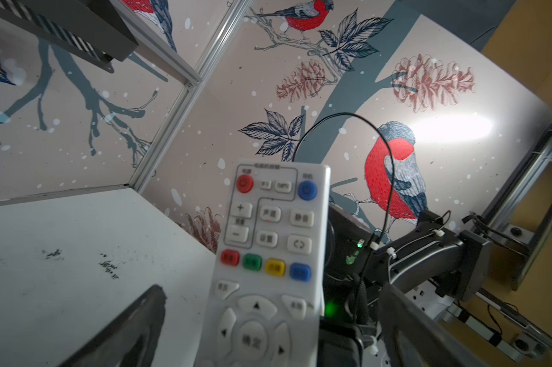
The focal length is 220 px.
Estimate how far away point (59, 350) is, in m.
0.29
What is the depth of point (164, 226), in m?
0.66
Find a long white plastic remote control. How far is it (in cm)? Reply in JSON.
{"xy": [263, 304], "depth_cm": 9.0}
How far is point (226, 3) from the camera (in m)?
0.70
